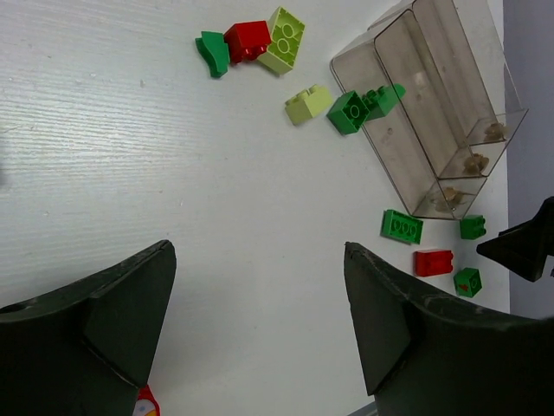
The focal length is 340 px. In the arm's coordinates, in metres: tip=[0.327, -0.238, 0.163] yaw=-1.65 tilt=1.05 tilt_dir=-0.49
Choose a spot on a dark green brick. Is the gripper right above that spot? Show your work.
Dark green brick: at (349, 113)
Spot straight below the gripper: (159, 237)
Error right in the image ≈ 0.186 m
Error up in the image ≈ 0.126 m
Image right, in the arm's axes = (cos(yaw), sin(yaw)) = (cos(-1.65), sin(-1.65)) = (-0.079, -0.997)
Image up, in the arm's axes = (-sin(yaw), cos(yaw)) = (0.997, -0.079)
Move = error right * image right + error up * image up = 0.186 * (-0.079, -0.997) + 0.126 * (0.997, -0.079) = (0.111, -0.195) m
Goal = tip + move = (0.327, -0.238) + (0.111, -0.195) = (0.438, -0.433) m
Length of the move = sqrt(0.111^2 + (-0.195)^2) = 0.224 m
Lined up (within 0.02 m)? 0.224 >= 0.02, so no
